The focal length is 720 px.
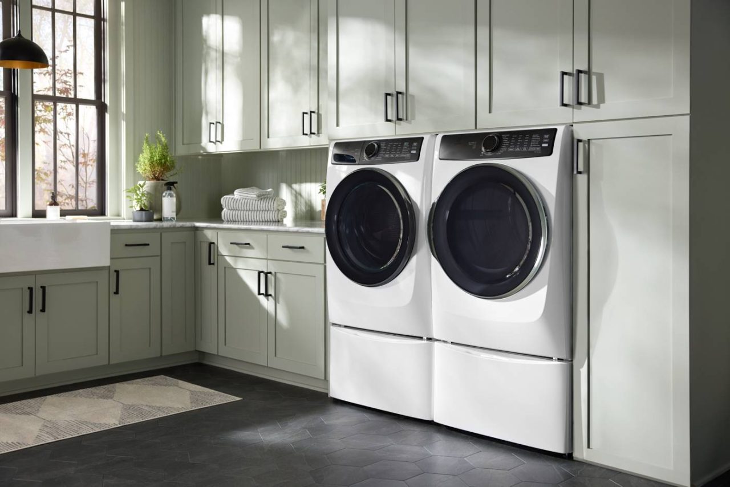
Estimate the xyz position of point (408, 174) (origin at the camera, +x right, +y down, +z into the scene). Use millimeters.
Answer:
(194, -306, 3221)

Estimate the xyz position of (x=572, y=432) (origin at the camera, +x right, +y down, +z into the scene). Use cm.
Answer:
(79, 72, 277)

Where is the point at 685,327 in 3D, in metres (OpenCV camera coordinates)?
(1.09, 0.29, 2.47)

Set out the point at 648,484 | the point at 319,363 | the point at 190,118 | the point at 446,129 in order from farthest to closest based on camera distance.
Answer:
the point at 190,118
the point at 319,363
the point at 446,129
the point at 648,484

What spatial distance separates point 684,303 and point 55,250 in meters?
2.96

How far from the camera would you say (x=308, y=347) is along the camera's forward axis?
3803 mm

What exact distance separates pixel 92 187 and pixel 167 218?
0.62 m

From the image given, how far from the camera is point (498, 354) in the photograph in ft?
9.56

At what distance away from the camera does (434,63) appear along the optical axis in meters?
3.18

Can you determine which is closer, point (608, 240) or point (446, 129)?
point (608, 240)

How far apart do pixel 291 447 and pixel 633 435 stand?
4.30ft

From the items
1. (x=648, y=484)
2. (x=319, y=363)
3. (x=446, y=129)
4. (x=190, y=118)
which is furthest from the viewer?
(x=190, y=118)

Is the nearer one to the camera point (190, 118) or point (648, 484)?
point (648, 484)

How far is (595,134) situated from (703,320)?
0.77m

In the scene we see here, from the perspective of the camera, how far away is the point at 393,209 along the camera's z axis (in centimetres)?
328

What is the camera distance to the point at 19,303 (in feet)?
12.2

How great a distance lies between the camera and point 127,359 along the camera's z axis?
13.7 feet

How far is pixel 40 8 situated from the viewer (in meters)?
4.49

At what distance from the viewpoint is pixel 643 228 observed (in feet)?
8.38

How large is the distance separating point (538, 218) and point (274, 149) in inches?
79.8

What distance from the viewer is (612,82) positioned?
261 centimetres

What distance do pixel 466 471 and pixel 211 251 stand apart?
90.0 inches

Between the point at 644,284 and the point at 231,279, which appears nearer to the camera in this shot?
the point at 644,284
